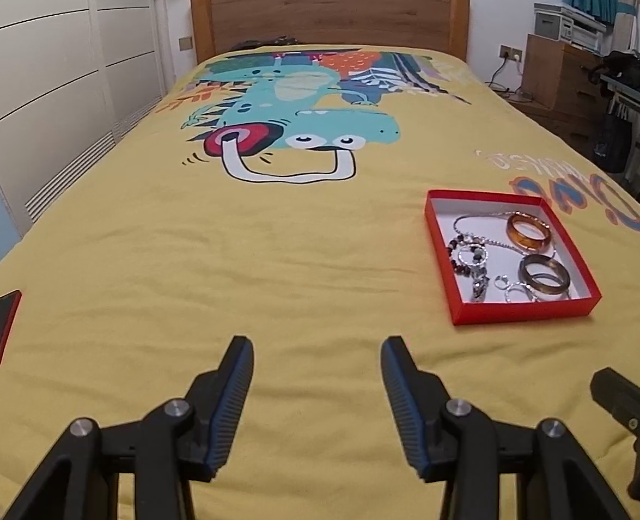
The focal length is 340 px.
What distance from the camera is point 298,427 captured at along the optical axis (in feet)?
0.87

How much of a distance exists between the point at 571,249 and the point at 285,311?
0.39 metres

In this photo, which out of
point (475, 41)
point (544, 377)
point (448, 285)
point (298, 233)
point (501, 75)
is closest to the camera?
point (544, 377)

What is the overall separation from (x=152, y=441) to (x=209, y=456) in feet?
0.04

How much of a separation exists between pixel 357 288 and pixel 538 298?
9.05 inches

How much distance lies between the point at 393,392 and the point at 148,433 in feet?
0.23

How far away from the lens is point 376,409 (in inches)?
10.84

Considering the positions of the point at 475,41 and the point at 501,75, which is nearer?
the point at 475,41

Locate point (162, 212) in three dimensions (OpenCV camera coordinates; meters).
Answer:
(-0.262, -0.079, 0.510)

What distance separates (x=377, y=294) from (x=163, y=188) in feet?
1.47

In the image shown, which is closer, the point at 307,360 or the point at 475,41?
the point at 307,360

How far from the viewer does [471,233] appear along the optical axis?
0.43 m

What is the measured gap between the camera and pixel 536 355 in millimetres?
288

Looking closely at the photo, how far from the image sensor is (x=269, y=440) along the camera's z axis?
0.26 meters

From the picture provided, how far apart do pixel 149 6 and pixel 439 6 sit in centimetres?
165.5

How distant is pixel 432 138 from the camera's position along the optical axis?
69.9cm

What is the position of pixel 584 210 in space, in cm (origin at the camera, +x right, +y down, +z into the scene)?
(49.1, -8.9, 47.4)

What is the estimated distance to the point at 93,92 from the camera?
1.03 metres

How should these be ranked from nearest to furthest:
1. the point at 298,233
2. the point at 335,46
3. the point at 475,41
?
the point at 298,233 < the point at 335,46 < the point at 475,41

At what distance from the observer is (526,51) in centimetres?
150.5

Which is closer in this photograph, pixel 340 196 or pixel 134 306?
pixel 134 306

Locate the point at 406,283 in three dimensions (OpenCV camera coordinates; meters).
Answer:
(0.099, 0.028, 0.378)

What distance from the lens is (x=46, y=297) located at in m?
0.39
